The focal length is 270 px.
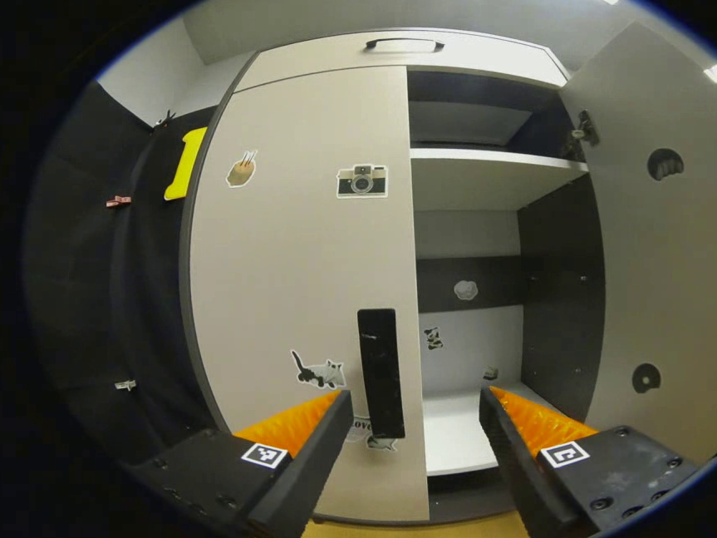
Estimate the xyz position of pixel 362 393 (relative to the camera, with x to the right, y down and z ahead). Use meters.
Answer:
(-0.001, 0.142, 0.242)

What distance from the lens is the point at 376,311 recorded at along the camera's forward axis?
20.5 centimetres

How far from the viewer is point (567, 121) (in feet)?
0.792

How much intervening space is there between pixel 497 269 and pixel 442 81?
1.411 ft

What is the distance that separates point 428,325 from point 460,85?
20.06 inches

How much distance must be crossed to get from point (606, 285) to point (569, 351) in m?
0.156

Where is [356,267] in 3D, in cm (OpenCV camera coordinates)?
(-0.3, -0.2, 24.6)

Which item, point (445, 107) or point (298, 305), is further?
point (445, 107)

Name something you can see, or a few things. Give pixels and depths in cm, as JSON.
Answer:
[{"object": "slim black bar handle", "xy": [380, 372], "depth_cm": 20.3}]

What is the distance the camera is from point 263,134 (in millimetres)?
268

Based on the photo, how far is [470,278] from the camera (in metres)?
0.514

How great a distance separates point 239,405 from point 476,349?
1.554 ft

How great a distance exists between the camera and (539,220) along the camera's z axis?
397 millimetres

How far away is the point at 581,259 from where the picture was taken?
0.280 m

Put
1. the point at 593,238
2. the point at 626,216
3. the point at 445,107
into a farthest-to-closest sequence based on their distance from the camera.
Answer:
the point at 445,107, the point at 593,238, the point at 626,216

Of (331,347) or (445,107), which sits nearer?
(331,347)

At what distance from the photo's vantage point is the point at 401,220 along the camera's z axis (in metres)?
0.242

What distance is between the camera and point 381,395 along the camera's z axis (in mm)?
203
